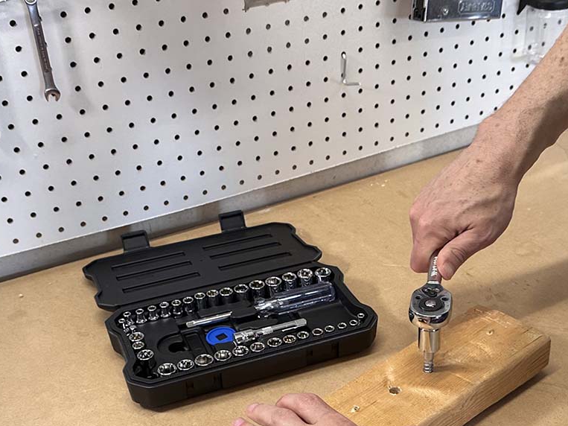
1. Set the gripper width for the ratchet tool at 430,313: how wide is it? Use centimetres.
about 3.6 cm
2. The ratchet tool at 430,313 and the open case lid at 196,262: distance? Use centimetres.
about 30.2 cm
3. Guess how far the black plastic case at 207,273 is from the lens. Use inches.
about 47.3 in
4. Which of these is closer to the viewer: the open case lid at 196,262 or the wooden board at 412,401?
the wooden board
